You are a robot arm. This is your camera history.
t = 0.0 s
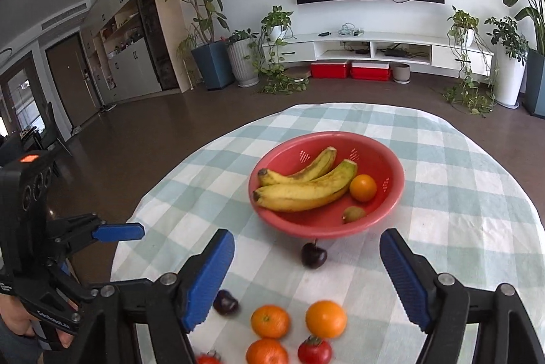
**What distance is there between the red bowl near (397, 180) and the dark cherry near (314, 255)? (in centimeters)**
They're about 13.0 centimeters apart.

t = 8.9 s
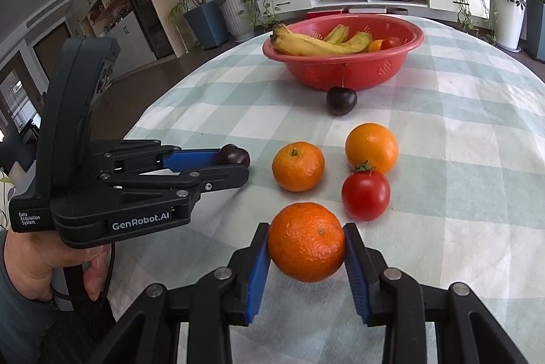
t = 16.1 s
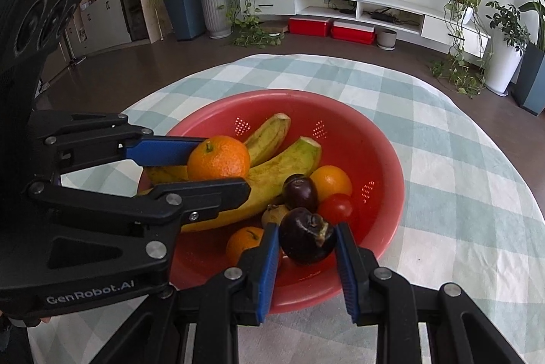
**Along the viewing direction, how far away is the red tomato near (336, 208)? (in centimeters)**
It's 15.4 centimeters away.

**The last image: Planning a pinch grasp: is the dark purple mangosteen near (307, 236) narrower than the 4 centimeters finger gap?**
yes

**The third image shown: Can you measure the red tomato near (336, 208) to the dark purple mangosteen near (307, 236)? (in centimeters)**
About 4.9 centimeters apart.

